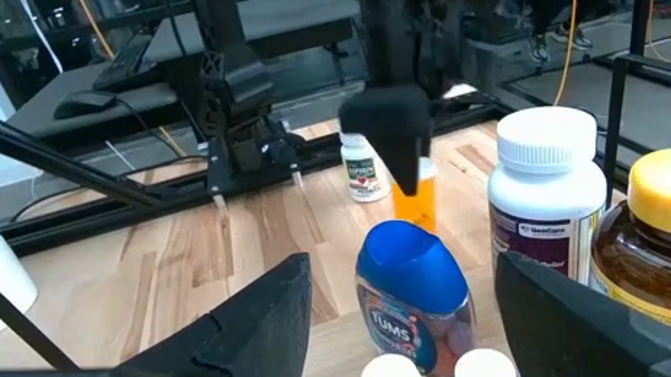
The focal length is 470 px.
Operator: If this photo were printed on thin paper and held up to a light, would the blue-capped bottle @ (413, 293) look to the left or right of the white cap @ (547, 134) when seen from the back?
Robot: right
Operator: If the blue-capped bottle @ (413, 293) and the white cap @ (547, 134) traded places, would the white cap @ (547, 134) end up to the left or right of the blue-capped bottle @ (413, 293)?
Robot: left
